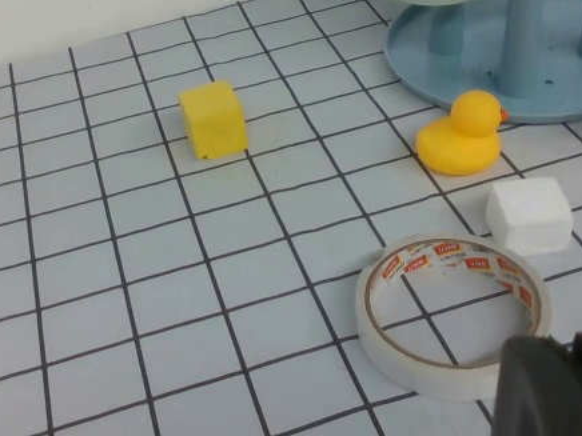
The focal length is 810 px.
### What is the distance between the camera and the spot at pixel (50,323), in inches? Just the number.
17.2

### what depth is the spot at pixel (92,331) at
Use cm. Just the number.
43.2

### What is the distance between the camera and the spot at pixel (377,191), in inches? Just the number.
19.6

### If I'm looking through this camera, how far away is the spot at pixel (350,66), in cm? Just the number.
60.7

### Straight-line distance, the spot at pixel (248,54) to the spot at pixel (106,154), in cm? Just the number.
15.2

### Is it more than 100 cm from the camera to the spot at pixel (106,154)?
No

